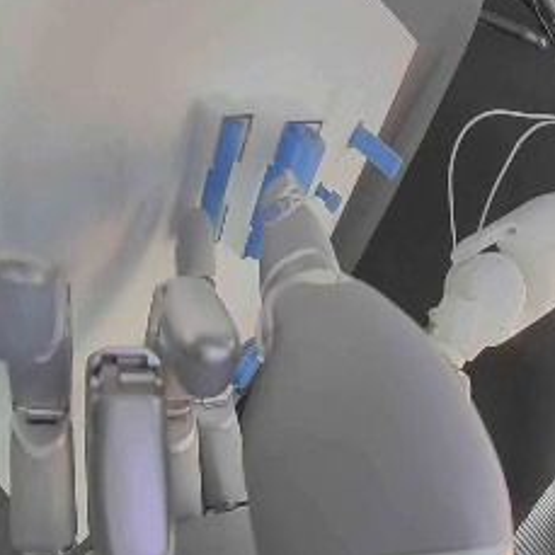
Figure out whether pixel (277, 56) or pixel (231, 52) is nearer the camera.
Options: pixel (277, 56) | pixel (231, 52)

pixel (231, 52)

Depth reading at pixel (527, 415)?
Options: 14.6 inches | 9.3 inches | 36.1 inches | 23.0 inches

36.1 inches

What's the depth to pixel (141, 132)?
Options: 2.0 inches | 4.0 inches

4.0 inches

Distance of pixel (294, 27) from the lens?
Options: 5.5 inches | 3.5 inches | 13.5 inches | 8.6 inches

5.5 inches

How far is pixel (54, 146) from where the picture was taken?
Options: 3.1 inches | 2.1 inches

3.1 inches

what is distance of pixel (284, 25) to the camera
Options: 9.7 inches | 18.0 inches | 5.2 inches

5.2 inches

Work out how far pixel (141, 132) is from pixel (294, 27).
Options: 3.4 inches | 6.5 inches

3.4 inches

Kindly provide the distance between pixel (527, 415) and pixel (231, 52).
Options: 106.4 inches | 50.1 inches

50.1 inches

